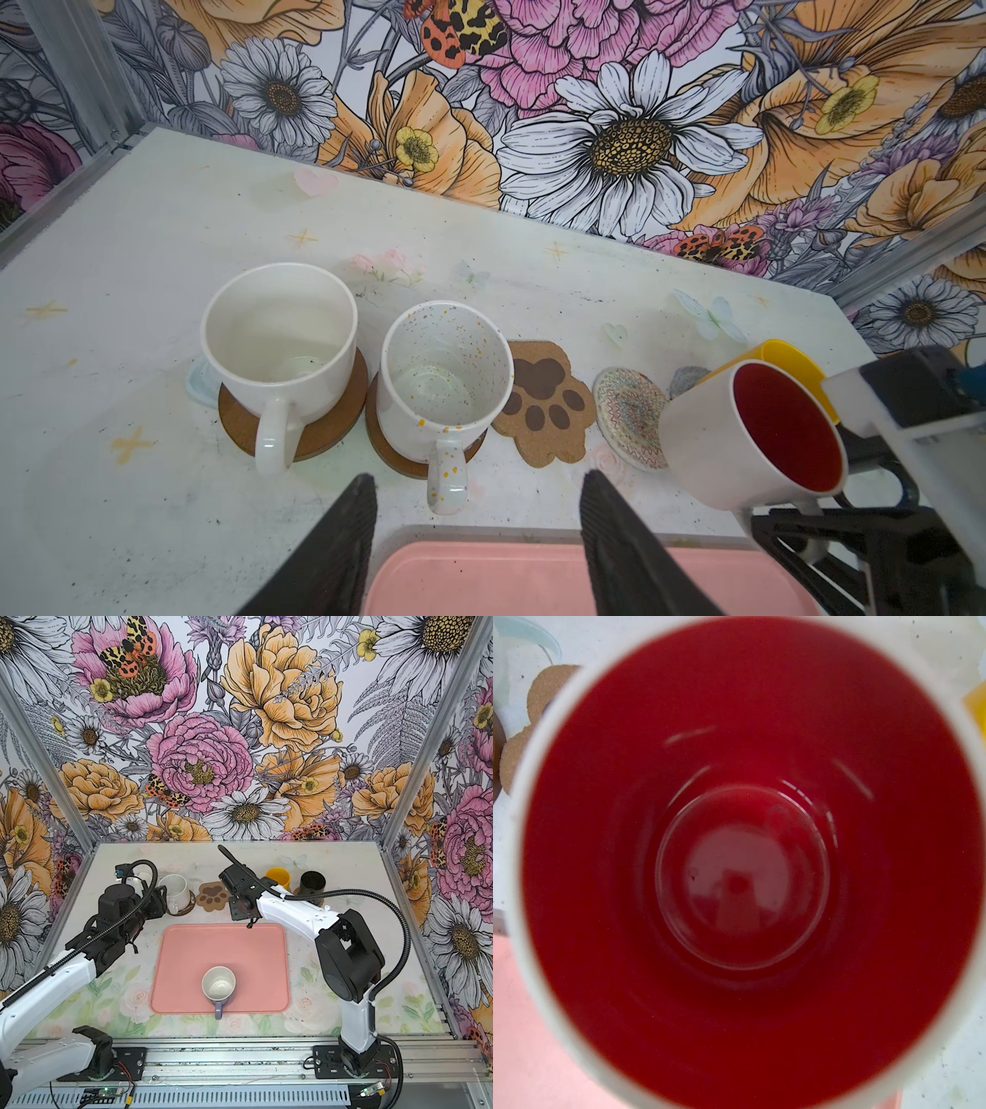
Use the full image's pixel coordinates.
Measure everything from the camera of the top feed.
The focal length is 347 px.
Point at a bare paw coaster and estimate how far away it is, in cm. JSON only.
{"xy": [545, 406], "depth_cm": 34.4}
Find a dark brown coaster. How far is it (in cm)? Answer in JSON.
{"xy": [314, 443], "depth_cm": 26.4}
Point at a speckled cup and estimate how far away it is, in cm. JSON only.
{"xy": [443, 384], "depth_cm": 31.0}
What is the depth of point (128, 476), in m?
0.23
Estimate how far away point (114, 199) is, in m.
0.35
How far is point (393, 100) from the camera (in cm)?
42.8
